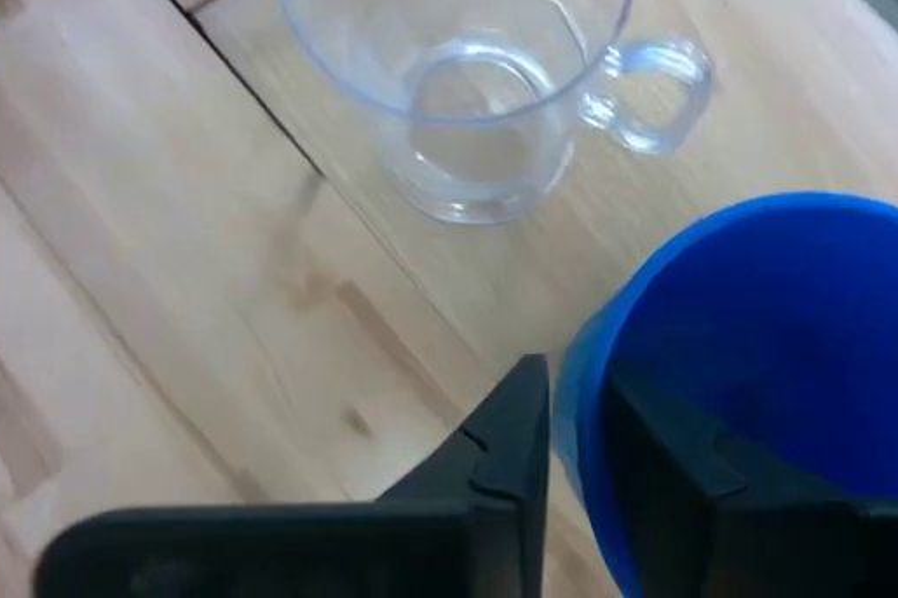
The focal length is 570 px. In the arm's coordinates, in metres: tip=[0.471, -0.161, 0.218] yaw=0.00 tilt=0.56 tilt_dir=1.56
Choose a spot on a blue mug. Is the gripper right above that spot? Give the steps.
Blue mug: at (832, 319)
Spot straight below the gripper: (548, 393)
Offset right in the image: about 0.059 m
Offset up in the image: about 0.014 m
Image right, in the arm's axes = (cos(yaw), sin(yaw)) = (cos(0.00), sin(0.00)) = (1.000, 0.000)
Image up, in the arm's axes = (-sin(yaw), cos(yaw)) = (0.000, 1.000)
Move = offset right * image right + offset up * image up = 0.059 * (1.000, 0.000) + 0.014 * (0.000, 1.000) = (0.059, 0.014) m
Goal = tip + move = (0.471, -0.161) + (0.059, 0.014) = (0.530, -0.147) m
Length of the move = sqrt(0.059^2 + 0.014^2) = 0.061 m
Lined up (within 0.02 m)? 0.061 >= 0.02, so no
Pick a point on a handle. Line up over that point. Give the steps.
Handle: at (611, 110)
Spot straight below the gripper: (548, 393)
Offset right in the image: about 0.017 m
Offset up in the image: about 0.096 m
Image right, in the arm's axes = (cos(yaw), sin(yaw)) = (cos(0.00), sin(0.00)) = (1.000, 0.000)
Image up, in the arm's axes = (-sin(yaw), cos(yaw)) = (0.000, 1.000)
Move = offset right * image right + offset up * image up = 0.017 * (1.000, 0.000) + 0.096 * (0.000, 1.000) = (0.017, 0.096) m
Goal = tip + move = (0.471, -0.161) + (0.017, 0.096) = (0.488, -0.065) m
Length of the move = sqrt(0.017^2 + 0.096^2) = 0.097 m
Lined up before the move (within 0.02 m)? 0.097 >= 0.02, so no
